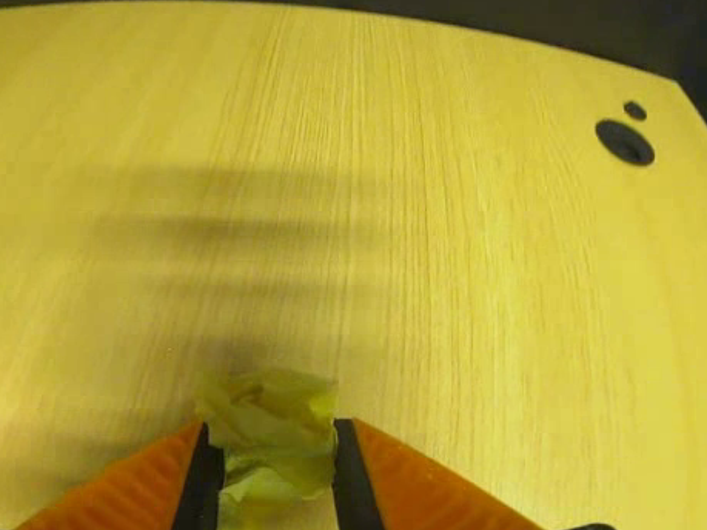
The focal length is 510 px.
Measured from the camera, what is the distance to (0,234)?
193 mm

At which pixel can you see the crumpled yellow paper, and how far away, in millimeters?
(267,439), 129 millimeters

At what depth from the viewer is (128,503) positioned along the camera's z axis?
0.299 feet

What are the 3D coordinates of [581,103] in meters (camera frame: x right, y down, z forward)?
(0.170, -0.125, 0.310)

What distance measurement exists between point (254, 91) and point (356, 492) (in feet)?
0.813

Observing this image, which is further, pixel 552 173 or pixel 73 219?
pixel 552 173

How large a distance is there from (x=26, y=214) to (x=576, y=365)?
0.903 ft

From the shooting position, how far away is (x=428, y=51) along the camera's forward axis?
12.44 inches

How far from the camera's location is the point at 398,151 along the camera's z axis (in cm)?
25.6

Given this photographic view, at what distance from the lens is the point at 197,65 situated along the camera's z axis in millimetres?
278

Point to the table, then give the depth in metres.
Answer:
(345, 208), 0.231 metres

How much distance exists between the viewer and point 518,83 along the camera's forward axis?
0.310 metres

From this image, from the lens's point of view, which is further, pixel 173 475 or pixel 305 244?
pixel 305 244

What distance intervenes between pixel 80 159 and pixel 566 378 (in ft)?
0.885

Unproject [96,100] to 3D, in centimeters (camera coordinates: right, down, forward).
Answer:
(-15.2, -11.3, 25.1)

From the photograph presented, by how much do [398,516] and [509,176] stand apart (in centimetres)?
21.4

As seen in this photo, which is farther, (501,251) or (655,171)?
(655,171)

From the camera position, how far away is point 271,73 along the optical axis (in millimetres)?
281

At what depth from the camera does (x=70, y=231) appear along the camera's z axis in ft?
0.662
